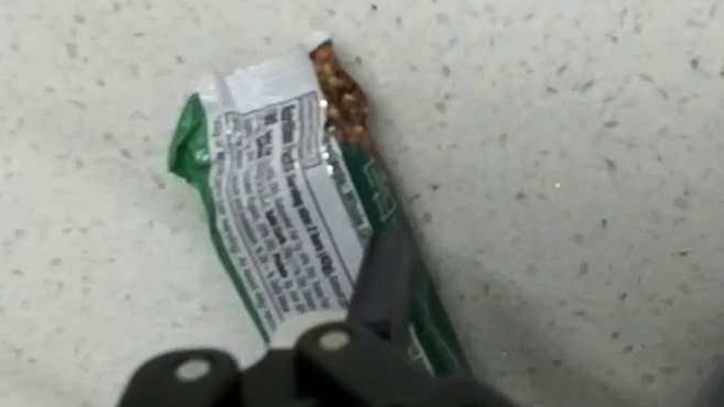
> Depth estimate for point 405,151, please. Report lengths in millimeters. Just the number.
195
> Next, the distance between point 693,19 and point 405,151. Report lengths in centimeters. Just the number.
7.4
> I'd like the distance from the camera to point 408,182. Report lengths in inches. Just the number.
7.8
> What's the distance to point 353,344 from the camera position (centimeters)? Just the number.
11.3
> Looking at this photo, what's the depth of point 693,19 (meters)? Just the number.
0.166
